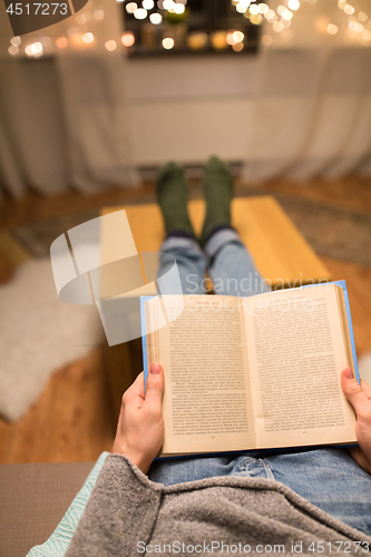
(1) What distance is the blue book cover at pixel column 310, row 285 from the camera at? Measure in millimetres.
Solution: About 636 mm from the camera.
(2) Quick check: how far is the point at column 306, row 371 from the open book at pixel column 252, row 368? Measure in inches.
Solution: ~2.8 in
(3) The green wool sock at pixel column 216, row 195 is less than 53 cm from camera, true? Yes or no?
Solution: No
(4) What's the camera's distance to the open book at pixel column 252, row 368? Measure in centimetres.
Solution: Close to 61.9 cm.
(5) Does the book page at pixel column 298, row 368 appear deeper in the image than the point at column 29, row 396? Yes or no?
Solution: No
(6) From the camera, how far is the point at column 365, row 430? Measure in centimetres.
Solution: I'd say 56.4 cm.
